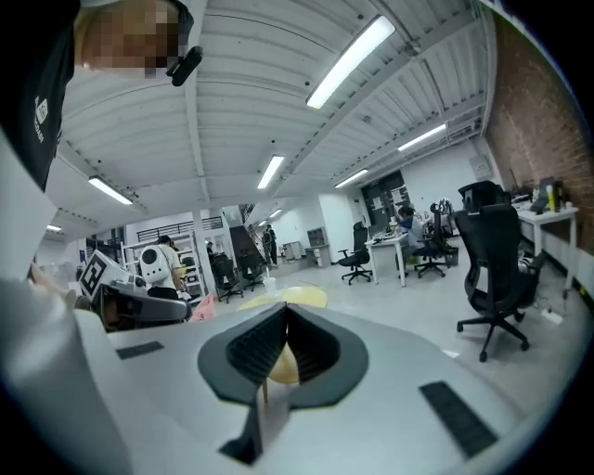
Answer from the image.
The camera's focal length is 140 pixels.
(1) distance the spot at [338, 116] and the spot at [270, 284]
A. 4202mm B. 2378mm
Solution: B. 2378mm
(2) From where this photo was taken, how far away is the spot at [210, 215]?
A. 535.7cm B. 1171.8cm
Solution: A. 535.7cm
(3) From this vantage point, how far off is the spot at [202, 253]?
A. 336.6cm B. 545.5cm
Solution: A. 336.6cm
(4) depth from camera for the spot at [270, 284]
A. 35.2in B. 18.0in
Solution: A. 35.2in
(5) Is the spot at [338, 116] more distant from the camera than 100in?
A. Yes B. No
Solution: B. No
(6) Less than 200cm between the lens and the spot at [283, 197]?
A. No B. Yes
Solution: A. No
